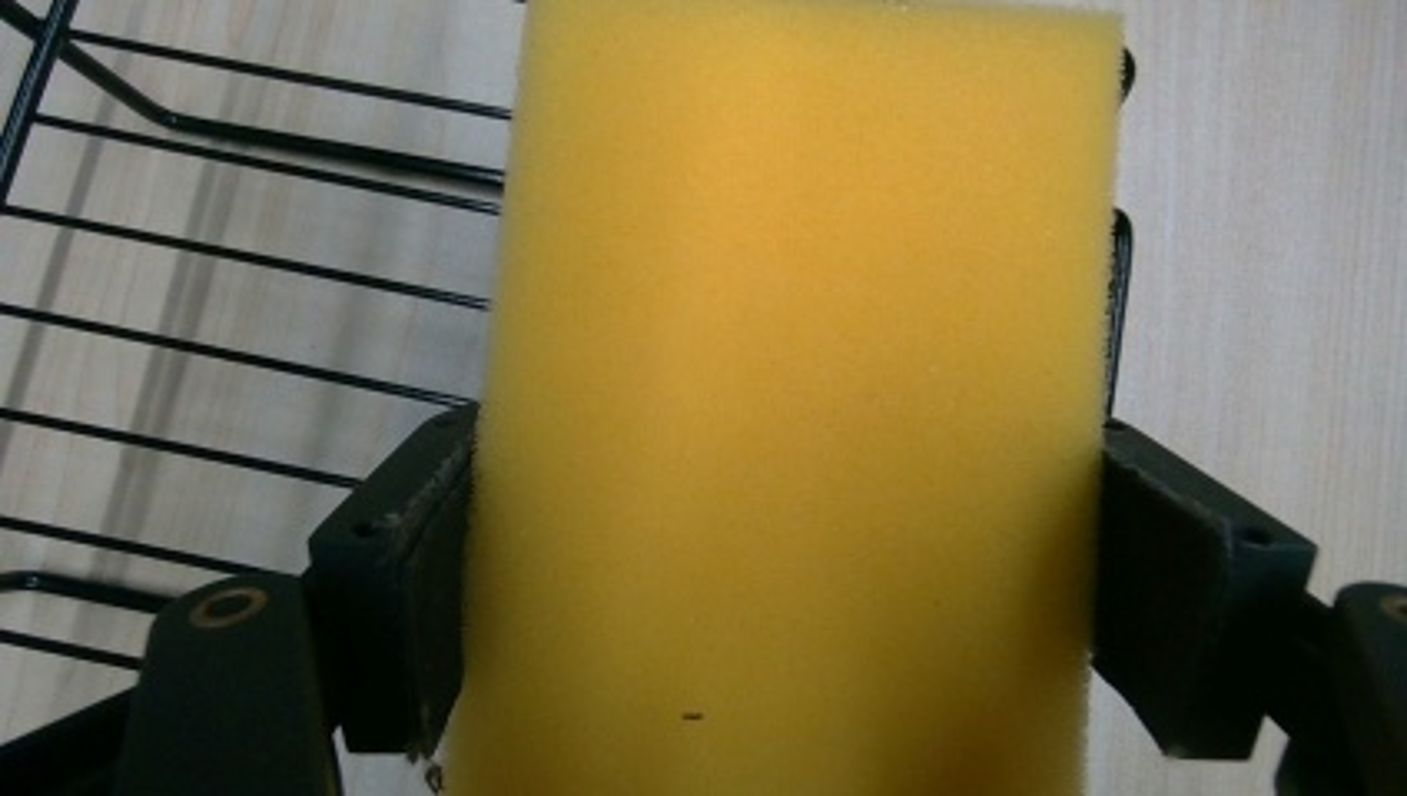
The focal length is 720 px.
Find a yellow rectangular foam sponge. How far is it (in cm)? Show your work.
Pixel: (788, 462)
Edges: (489, 387), (1098, 419)
Size in pixels = √((1098 − 489)² + (419 − 387)²) = 610 px
Physical size ≈ 6.6 cm
Depth = focal length × physical size ÷ size in pixels = 720 × 6.6 ÷ 610 = 7.8 cm
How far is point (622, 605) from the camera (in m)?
0.07
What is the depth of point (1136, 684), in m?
0.08
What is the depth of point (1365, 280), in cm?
16.6
